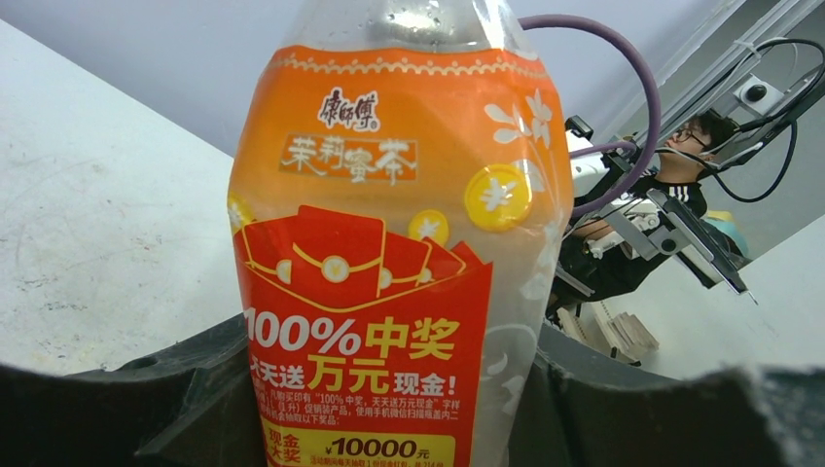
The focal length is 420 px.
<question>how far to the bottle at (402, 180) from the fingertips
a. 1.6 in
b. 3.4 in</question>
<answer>b</answer>
